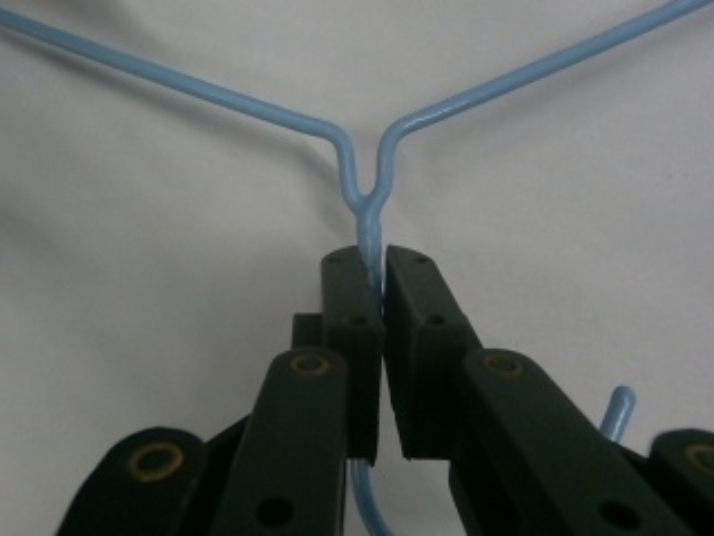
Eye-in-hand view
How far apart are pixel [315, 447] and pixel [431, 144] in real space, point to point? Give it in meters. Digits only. 0.102
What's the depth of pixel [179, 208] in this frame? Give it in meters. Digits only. 0.135
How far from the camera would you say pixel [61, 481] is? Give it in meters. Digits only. 0.133
